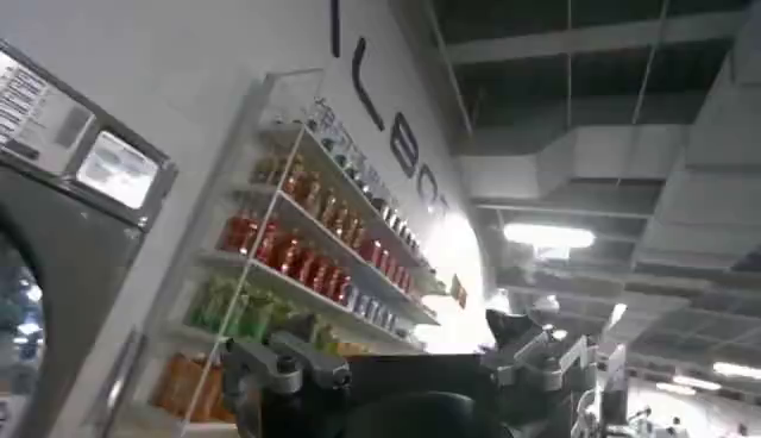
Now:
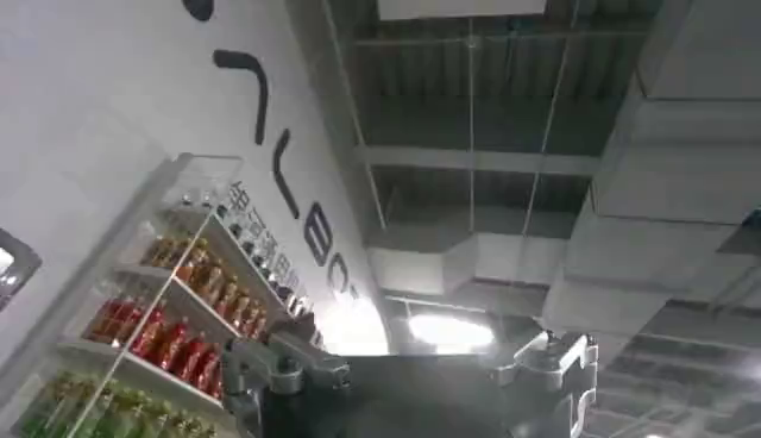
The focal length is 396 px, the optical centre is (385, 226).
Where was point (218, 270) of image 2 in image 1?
[316, 185]
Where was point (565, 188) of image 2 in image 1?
[690, 60]
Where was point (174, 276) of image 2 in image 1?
[280, 191]
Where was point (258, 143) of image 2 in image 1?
[336, 55]
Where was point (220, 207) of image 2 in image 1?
[310, 122]
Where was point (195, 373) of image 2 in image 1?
[310, 277]
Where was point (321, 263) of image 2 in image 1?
[410, 175]
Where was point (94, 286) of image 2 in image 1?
[217, 204]
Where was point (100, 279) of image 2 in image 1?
[220, 198]
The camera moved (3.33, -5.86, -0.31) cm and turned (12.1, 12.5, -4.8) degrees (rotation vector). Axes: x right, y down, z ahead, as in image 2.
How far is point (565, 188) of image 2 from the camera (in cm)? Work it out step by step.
Same point in image 1: (690, 60)
Lens distortion: small
Corrected for the turn = (690, 60) rotated by (-12.1, -12.5, 4.8) degrees = (566, 184)
Disparity in y = 184 - 188 = -4 px, too small to triangulate
Depth ~ 428.5 cm
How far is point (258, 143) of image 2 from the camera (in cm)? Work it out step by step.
Same point in image 1: (336, 55)
Lens distortion: small
Corrected for the turn = (336, 55) rotated by (-12.1, -12.5, 4.8) degrees = (262, 135)
Disparity in y = 135 - 143 = -8 px, too small to triangulate
Depth ~ 265.0 cm
